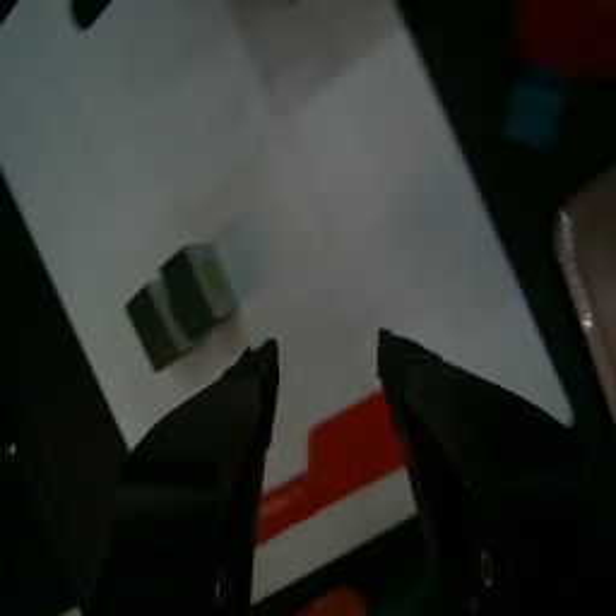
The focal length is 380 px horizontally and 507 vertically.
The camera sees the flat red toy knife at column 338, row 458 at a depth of 10 in.
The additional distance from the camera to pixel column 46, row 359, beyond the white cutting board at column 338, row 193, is 2 in.
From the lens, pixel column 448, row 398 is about 4 in away.
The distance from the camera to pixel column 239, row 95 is 9 in.
